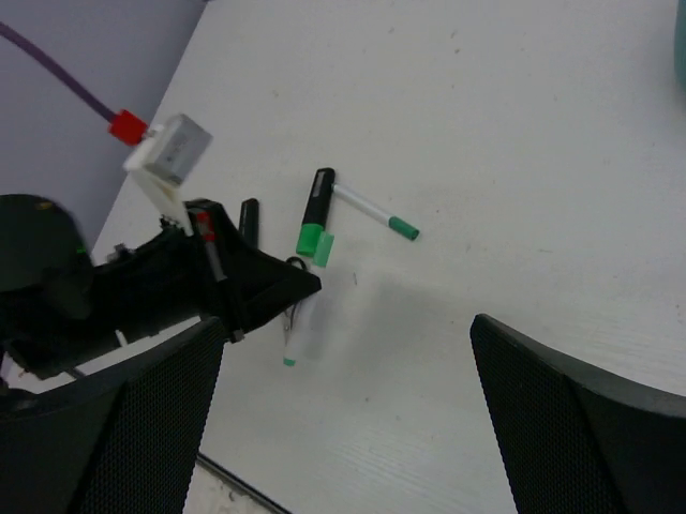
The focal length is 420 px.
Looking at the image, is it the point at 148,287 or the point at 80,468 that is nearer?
the point at 80,468

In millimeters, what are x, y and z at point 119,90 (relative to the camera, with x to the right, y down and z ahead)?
(-419, -313, 754)

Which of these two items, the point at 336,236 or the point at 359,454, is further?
the point at 336,236

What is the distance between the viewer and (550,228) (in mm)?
340

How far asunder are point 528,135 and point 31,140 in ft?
2.383

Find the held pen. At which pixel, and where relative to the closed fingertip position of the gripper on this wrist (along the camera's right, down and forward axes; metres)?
(297, 341), offset (-0.053, 0.061, 0.277)

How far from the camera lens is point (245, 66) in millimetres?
659

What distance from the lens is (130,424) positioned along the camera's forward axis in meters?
0.085

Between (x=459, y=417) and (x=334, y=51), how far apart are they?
0.477m

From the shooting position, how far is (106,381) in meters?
0.088

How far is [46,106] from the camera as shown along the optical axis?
66.8cm

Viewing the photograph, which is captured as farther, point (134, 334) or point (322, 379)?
point (322, 379)

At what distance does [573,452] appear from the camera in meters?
0.081

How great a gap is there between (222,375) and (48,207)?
0.988 feet

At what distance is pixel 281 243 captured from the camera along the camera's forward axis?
0.487m

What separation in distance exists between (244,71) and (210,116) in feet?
0.291

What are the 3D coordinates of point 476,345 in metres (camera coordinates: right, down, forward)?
(0.043, 0.028, 0.145)

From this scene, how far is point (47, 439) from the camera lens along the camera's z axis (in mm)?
63
